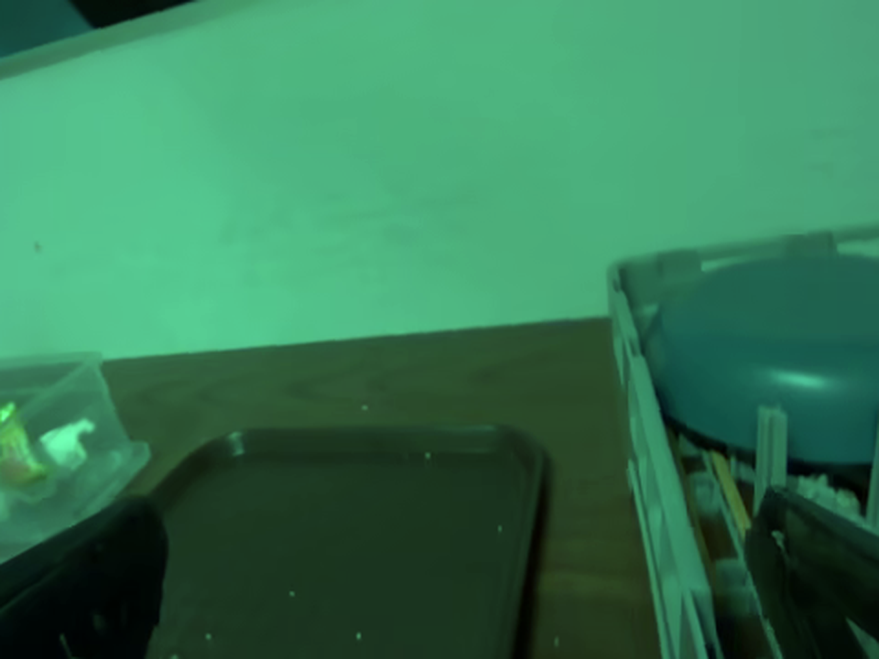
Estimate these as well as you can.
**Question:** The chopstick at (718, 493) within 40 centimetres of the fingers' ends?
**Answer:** yes

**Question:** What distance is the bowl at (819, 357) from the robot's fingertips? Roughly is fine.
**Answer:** around 28 centimetres

